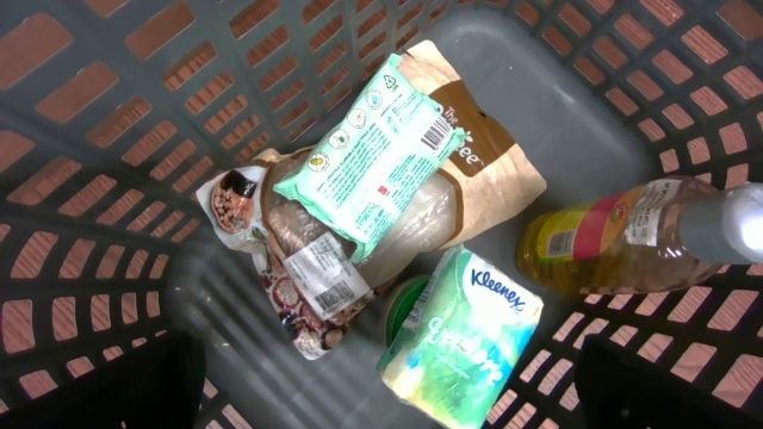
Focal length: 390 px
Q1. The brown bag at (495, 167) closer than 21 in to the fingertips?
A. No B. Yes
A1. B

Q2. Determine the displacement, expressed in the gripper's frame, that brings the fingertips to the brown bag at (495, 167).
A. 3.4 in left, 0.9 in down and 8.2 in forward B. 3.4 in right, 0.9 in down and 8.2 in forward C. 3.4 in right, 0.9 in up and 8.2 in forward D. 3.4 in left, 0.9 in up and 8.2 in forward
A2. B

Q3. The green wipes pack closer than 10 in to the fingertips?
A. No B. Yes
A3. B

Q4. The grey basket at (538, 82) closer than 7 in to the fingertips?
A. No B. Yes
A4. A

